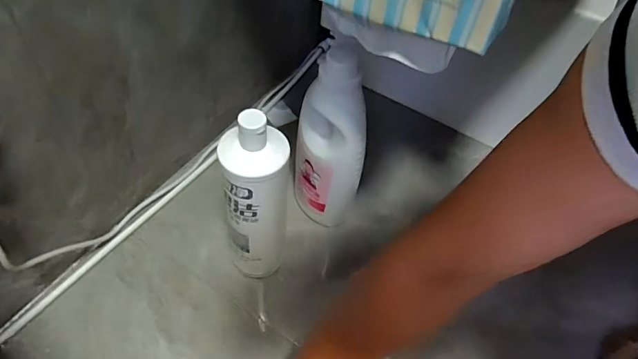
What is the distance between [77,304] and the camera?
542 mm

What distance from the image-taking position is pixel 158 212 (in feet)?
2.031

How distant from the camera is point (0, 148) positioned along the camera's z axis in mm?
407

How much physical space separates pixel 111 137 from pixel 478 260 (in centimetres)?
47.0

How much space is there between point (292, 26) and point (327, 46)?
0.084 meters

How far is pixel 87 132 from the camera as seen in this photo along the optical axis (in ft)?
1.667

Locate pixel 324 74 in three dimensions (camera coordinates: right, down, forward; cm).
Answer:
(0.7, -11.8, 46.6)

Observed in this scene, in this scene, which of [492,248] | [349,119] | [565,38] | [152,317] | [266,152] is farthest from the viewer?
[565,38]

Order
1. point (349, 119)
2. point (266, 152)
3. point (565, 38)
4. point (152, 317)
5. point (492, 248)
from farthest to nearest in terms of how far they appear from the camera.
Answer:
point (565, 38)
point (152, 317)
point (349, 119)
point (266, 152)
point (492, 248)

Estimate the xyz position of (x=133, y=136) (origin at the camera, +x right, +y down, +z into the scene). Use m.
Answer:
(-0.258, -0.060, 0.580)

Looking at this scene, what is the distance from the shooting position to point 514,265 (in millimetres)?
300

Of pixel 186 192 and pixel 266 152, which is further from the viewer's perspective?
pixel 186 192

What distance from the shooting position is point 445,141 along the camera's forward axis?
0.786 meters

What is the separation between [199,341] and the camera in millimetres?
525

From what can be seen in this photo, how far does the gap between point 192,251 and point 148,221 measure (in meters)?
0.082

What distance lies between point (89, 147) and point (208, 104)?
8.79 inches

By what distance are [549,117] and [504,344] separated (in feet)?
1.323

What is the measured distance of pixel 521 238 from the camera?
11.46 inches

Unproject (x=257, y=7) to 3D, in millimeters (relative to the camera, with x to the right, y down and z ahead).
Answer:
(-109, -303, 735)

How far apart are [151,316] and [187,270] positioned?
7.3 cm

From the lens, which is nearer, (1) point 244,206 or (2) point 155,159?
(1) point 244,206

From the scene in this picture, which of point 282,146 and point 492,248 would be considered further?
point 282,146

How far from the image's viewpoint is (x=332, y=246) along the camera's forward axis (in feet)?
2.084
